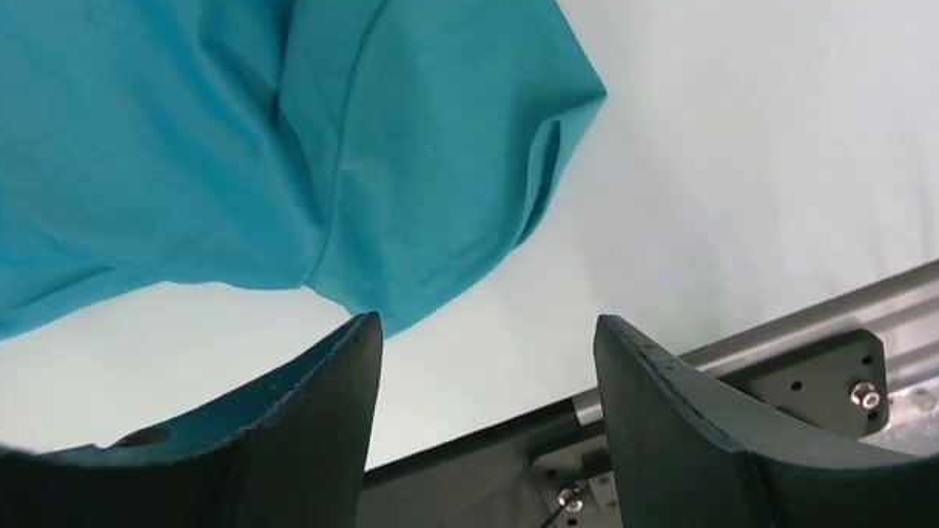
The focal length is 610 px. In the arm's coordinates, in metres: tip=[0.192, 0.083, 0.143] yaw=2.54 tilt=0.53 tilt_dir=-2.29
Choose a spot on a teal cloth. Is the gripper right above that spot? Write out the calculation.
Teal cloth: at (264, 87)
Spot straight below the gripper: (470, 200)
Gap right in the image ≈ -0.078 m
Gap up in the image ≈ 0.050 m
Image right, in the arm's axes = (cos(yaw), sin(yaw)) = (cos(2.54), sin(2.54)) = (-0.824, 0.566)
Image up, in the arm's axes = (-sin(yaw), cos(yaw)) = (-0.566, -0.824)
Move = gap right × image right + gap up × image up = -0.078 × (-0.824, 0.566) + 0.050 × (-0.566, -0.824) = (0.036, -0.085) m
New position = tip + move = (0.192, 0.083) + (0.036, -0.085) = (0.228, -0.002) m
Length of the move = √(0.036² + (-0.085)²) = 0.092 m
Lined up (within 0.02 m)? 0.092 ≥ 0.02, so no
